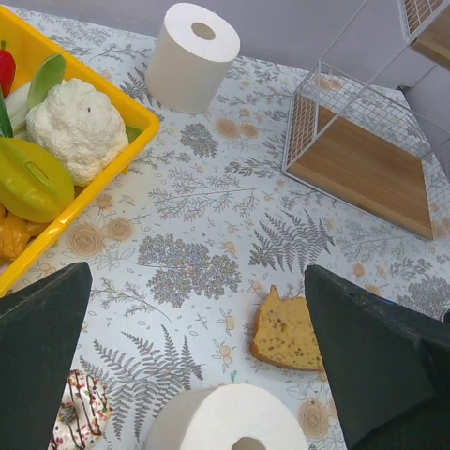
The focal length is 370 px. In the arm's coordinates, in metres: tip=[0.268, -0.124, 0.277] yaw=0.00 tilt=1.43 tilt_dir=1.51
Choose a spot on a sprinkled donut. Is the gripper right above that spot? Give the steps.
Sprinkled donut: pixel (85, 410)
Spot straight below the gripper: (94, 372)
Offset right in the picture ≈ -0.007 m
Offset up in the picture ≈ -0.035 m
Picture right, in the arm's axes = (cos(yaw), sin(yaw)) = (cos(0.00), sin(0.00)) = (1.000, 0.000)
Picture up, in the arm's axes = (-sin(yaw), cos(yaw)) = (0.000, 1.000)
Move = offset right × picture right + offset up × picture up = -0.007 × (1.000, 0.000) + (-0.035) × (0.000, 1.000) = (-0.007, -0.035) m
New position = tip + move = (0.268, -0.124) + (-0.007, -0.035) = (0.261, -0.159) m
Distance to move = √((-0.007)² + (-0.035)²) = 0.036 m
Lined up (within 0.02 m)? 0.036 ≥ 0.02, so no
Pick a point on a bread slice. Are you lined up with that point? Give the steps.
Bread slice: pixel (285, 342)
Spot straight below the gripper: (94, 372)
Offset right in the picture ≈ 0.201 m
Offset up in the picture ≈ 0.043 m
Picture right, in the arm's axes = (cos(yaw), sin(yaw)) = (cos(0.00), sin(0.00)) = (1.000, 0.000)
Picture up, in the arm's axes = (-sin(yaw), cos(yaw)) = (0.000, 1.000)
Move = offset right × picture right + offset up × picture up = 0.201 × (1.000, 0.000) + 0.043 × (0.000, 1.000) = (0.201, 0.043) m
New position = tip + move = (0.268, -0.124) + (0.201, 0.043) = (0.469, -0.081) m
Distance to move = √(0.201² + 0.043²) = 0.206 m
Lined up (within 0.02 m)? 0.206 ≥ 0.02, so no
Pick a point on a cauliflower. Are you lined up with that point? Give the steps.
Cauliflower: pixel (77, 124)
Spot straight below the gripper: (94, 372)
Offset right in the picture ≈ -0.066 m
Offset up in the picture ≈ 0.216 m
Picture right, in the arm's axes = (cos(yaw), sin(yaw)) = (cos(0.00), sin(0.00)) = (1.000, 0.000)
Picture up, in the arm's axes = (-sin(yaw), cos(yaw)) = (0.000, 1.000)
Move = offset right × picture right + offset up × picture up = -0.066 × (1.000, 0.000) + 0.216 × (0.000, 1.000) = (-0.066, 0.216) m
New position = tip + move = (0.268, -0.124) + (-0.066, 0.216) = (0.202, 0.092) m
Distance to move = √((-0.066)² + 0.216²) = 0.226 m
Lined up (within 0.02 m)? 0.226 ≥ 0.02, so no
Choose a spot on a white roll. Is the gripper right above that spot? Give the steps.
White roll: pixel (198, 47)
Spot straight below the gripper: (94, 372)
Offset right in the picture ≈ 0.052 m
Offset up in the picture ≈ 0.378 m
Picture right, in the arm's axes = (cos(yaw), sin(yaw)) = (cos(0.00), sin(0.00)) = (1.000, 0.000)
Picture up, in the arm's axes = (-sin(yaw), cos(yaw)) = (0.000, 1.000)
Move = offset right × picture right + offset up × picture up = 0.052 × (1.000, 0.000) + 0.378 × (0.000, 1.000) = (0.052, 0.378) m
New position = tip + move = (0.268, -0.124) + (0.052, 0.378) = (0.320, 0.254) m
Distance to move = √(0.052² + 0.378²) = 0.382 m
Lined up (within 0.02 m)? 0.382 ≥ 0.02, so no
